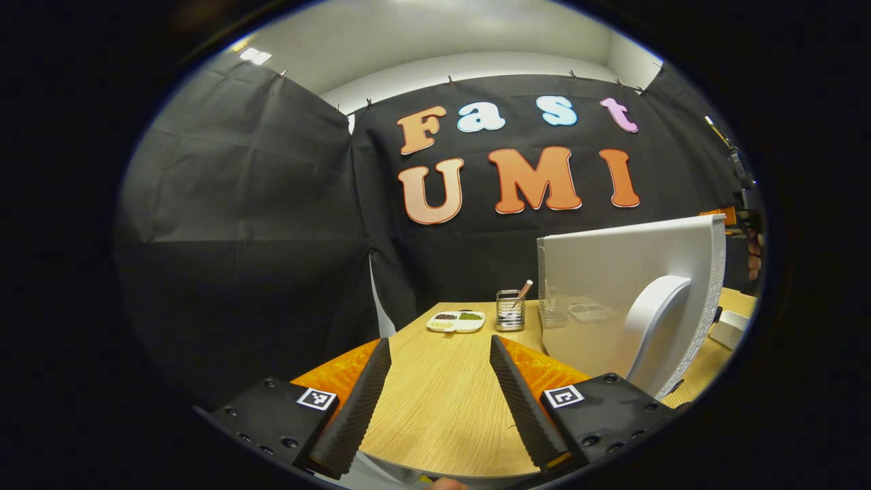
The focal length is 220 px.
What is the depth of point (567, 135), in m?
0.717
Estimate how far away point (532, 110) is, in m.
0.772
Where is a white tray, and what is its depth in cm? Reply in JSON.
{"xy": [458, 325], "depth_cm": 55.9}
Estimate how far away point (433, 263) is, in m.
0.976
